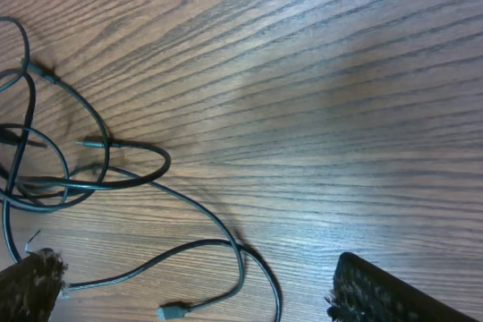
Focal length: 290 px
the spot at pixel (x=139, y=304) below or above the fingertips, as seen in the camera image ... below
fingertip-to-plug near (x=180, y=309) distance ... 24.9 centimeters
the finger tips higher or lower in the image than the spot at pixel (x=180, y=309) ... higher
